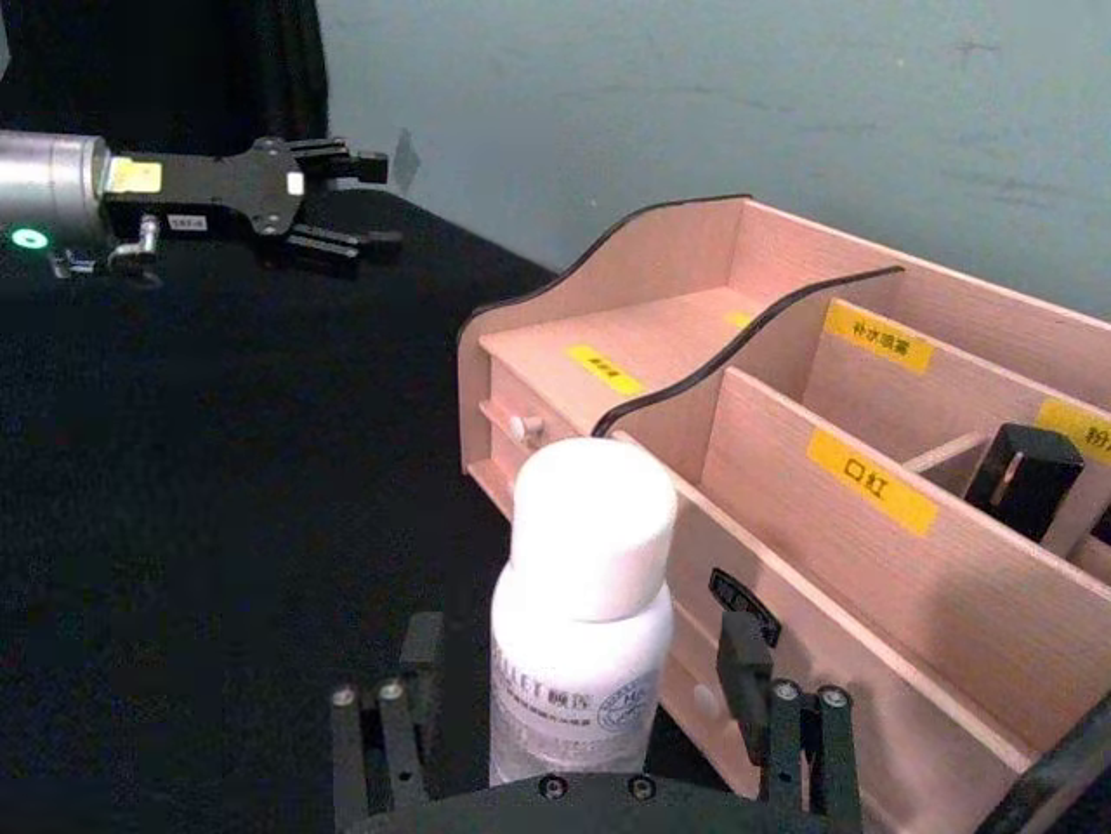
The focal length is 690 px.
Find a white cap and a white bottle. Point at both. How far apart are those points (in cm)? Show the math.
White cap: at (596, 503), depth ≈ 14.3 cm
White bottle: at (580, 615), depth ≈ 14.6 cm
Gap in the image plane ≈ 2.5 cm
Depth gap = 14.6 - 14.3 = 0.3 cm
Total distance = √(gap in the image plane² + depth gap²) = √(2.5² + 0.3²) = 2.5 cm
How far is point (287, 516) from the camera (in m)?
0.347
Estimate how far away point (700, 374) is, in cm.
28.2
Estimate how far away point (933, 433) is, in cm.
27.5
